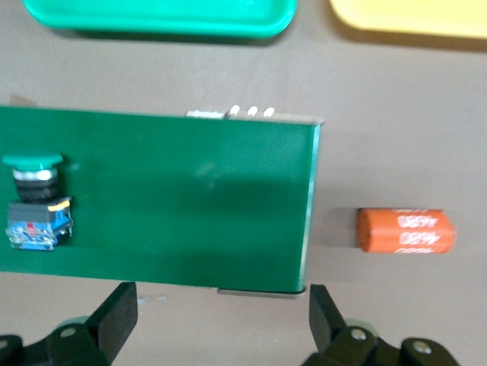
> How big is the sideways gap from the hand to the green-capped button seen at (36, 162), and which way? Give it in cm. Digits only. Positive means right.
-15.3
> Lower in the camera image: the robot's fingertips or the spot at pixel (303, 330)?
the spot at pixel (303, 330)
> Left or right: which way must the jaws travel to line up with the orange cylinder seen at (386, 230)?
right
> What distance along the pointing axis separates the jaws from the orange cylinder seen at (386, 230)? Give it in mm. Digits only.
121
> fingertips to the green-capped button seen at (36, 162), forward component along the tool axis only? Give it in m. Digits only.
0.076
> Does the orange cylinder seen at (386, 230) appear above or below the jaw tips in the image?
above
